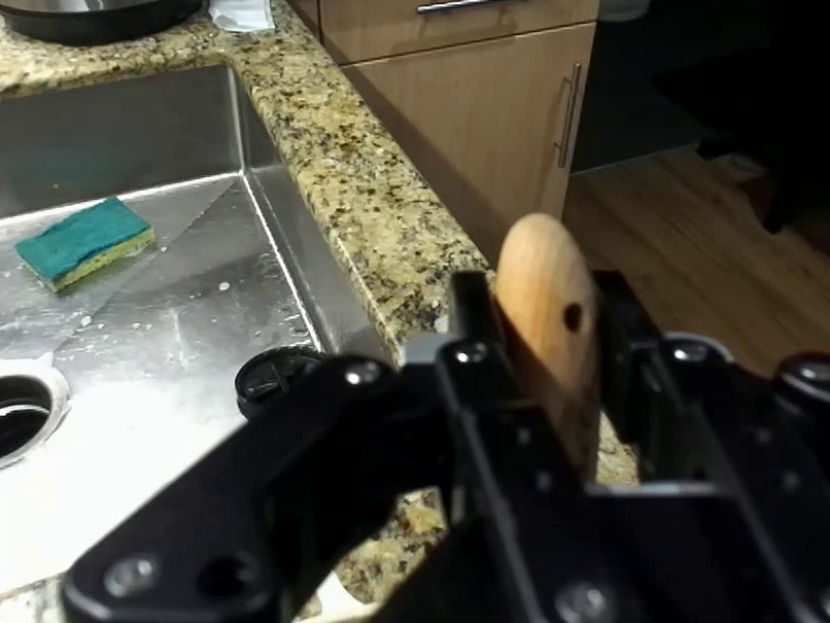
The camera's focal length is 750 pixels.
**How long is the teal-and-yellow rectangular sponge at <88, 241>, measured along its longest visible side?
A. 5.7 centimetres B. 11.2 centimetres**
B.

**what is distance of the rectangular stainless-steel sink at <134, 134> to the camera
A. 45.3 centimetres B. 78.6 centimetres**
B.

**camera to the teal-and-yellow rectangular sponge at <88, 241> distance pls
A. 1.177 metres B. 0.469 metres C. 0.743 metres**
C.

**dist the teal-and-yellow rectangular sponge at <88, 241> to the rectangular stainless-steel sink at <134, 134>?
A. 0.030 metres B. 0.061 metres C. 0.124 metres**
C.

